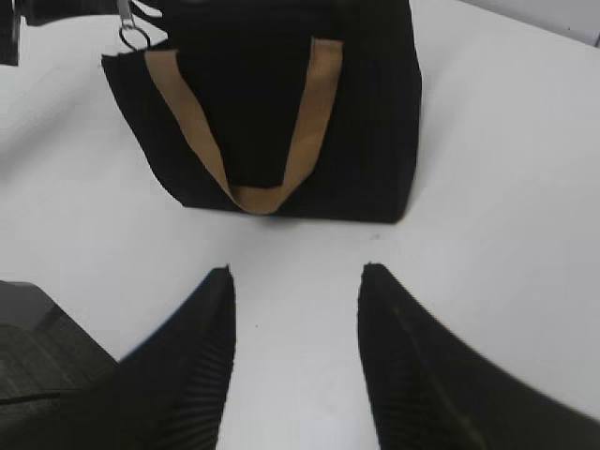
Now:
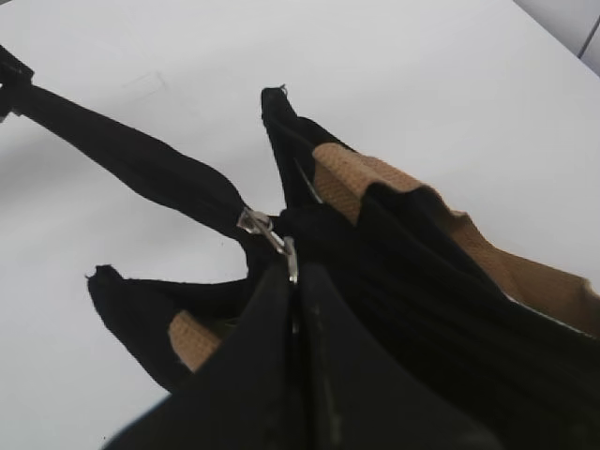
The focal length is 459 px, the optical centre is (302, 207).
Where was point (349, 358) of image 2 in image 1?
on the gripper
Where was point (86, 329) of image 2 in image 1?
[116, 219]
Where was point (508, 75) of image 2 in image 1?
out of view
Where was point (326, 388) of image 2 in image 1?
on the gripper
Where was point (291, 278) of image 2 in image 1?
on the gripper
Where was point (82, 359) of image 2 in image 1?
[121, 233]
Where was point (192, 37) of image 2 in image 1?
[106, 48]
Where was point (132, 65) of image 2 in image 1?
[72, 79]
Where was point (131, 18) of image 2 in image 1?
[57, 53]
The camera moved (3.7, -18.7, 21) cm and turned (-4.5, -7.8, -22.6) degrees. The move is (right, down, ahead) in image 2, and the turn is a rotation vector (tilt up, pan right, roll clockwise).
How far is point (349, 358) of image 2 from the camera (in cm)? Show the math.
In image 1: it moves with the camera, so can't triangulate
Depth ≈ 7.7 cm
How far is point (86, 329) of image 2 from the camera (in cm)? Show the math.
In image 1: (116, 219)
Lens distortion: small
Corrected for the turn = (116, 219) rotated by (4.5, 7.8, 22.6) degrees = (199, 126)
Disparity in y = 126 − 329 = -203 px
Pixels from centre = 126 − 207 = -81 px
Depth = (focal length × move down − pixels from centre × move ahead) ÷ disparity = (459 × (-18.7) − (-81) × 21) ÷ (-203) = (-8583.3 − (-1701)) ÷ (-203) = -6882.3 ÷ (-203) = 33.9 cm
